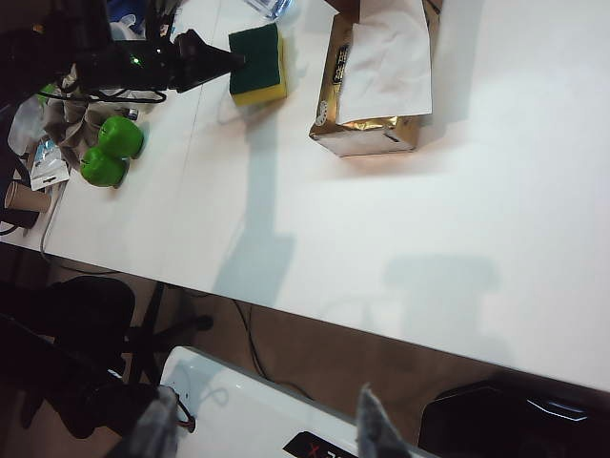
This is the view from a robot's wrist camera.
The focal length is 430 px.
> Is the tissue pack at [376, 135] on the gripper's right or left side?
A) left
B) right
B
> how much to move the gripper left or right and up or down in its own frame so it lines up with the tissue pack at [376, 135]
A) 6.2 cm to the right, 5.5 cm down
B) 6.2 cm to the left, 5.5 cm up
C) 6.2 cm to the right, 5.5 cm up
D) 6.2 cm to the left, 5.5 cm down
A
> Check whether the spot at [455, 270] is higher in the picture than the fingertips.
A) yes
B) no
A
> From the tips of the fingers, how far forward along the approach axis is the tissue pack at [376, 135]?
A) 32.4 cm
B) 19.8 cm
A
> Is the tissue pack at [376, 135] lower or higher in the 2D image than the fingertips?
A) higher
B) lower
A
